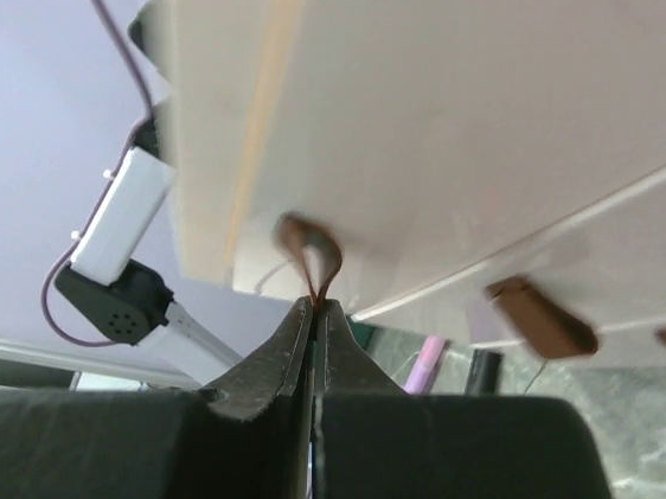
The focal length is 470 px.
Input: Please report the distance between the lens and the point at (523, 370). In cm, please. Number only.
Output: 34.6
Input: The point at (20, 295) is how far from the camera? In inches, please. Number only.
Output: 36.1
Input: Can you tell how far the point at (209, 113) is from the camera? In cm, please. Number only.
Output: 11.0
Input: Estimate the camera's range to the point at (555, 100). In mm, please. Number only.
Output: 85
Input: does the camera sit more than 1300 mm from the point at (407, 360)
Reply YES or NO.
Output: NO
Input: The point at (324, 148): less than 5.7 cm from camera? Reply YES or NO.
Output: NO
